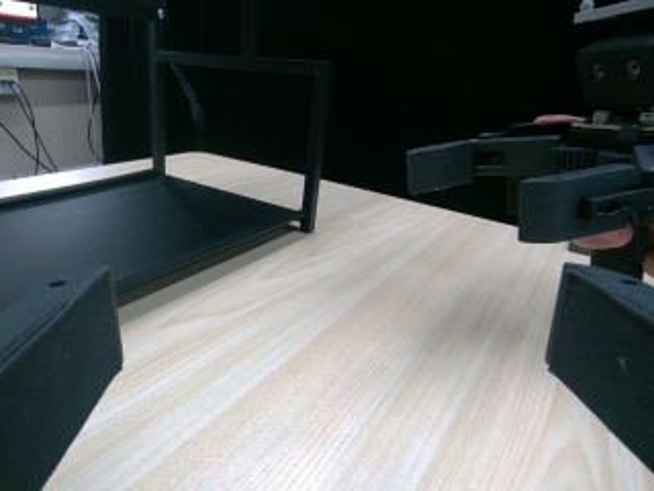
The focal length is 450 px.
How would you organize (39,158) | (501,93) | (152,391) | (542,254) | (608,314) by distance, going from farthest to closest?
(39,158) > (501,93) > (542,254) > (152,391) > (608,314)

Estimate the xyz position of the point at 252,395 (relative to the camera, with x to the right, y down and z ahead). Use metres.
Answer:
(-0.031, 0.061, 0.179)

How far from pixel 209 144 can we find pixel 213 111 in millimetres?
95

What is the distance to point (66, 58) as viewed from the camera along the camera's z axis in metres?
1.341

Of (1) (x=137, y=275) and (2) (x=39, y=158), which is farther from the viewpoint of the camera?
(2) (x=39, y=158)

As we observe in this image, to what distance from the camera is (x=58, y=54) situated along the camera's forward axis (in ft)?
4.339

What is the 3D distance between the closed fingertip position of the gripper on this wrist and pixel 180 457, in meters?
0.089

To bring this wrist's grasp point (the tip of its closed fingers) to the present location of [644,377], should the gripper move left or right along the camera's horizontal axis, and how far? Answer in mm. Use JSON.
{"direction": "right", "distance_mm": 49}

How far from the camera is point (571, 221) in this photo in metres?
0.173

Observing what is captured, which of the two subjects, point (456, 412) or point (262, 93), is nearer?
point (456, 412)

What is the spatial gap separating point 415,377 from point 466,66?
0.806 m

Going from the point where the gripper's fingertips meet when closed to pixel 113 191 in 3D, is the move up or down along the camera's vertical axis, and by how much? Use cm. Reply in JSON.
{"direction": "up", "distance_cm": 5.5}

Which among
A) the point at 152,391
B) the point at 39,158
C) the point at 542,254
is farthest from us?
the point at 39,158

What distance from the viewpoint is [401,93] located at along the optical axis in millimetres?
940

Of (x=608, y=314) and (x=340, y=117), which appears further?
(x=340, y=117)

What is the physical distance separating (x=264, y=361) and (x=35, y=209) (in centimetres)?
23.7

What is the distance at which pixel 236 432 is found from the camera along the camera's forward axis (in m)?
0.161

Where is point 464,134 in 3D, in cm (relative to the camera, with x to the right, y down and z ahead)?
(26.8, -21.8, 89.0)

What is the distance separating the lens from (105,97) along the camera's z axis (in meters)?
1.197

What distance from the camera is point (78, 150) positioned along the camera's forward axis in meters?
1.462

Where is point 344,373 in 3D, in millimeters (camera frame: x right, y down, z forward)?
(7, 57, 200)

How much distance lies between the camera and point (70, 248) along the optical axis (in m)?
0.265

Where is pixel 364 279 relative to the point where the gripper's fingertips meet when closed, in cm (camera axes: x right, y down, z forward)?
(2.2, 1.4, 17.6)

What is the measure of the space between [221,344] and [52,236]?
6.20 inches

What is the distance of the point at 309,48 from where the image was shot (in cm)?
103.2

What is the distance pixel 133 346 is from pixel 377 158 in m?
0.863

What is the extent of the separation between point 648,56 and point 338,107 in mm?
858
